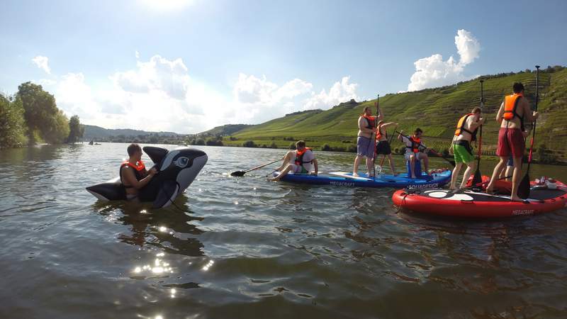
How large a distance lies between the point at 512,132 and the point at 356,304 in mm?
7321

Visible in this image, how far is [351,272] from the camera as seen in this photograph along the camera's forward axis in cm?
474

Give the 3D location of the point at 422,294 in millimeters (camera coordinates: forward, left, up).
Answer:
(4141, -1939, -1890)

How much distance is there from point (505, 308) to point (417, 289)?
104 centimetres

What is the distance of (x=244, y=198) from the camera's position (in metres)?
9.90

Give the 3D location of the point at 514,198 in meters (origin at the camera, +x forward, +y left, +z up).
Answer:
(8.42, -6.59, -1.10)

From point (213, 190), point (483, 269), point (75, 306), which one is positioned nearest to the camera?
point (75, 306)

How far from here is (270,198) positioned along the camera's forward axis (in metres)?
10.1

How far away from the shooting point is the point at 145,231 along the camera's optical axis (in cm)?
648

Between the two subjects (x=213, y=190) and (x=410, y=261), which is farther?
(x=213, y=190)

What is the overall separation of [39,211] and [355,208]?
8.66 meters

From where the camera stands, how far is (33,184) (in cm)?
1158

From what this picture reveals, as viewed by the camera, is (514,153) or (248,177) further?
(248,177)

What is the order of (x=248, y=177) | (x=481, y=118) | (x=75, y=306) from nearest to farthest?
(x=75, y=306), (x=481, y=118), (x=248, y=177)

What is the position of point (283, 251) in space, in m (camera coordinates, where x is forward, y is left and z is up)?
(5.52, 0.01, -1.71)

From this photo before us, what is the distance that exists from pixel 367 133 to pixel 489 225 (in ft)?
21.5

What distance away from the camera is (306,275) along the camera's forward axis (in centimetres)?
463

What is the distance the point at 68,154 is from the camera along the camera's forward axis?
31.2 metres

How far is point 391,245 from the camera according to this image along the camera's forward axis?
5945mm

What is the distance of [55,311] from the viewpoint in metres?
3.57

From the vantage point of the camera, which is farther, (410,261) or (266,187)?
(266,187)

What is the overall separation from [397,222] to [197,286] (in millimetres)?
5400

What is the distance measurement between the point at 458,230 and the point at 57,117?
75.5m
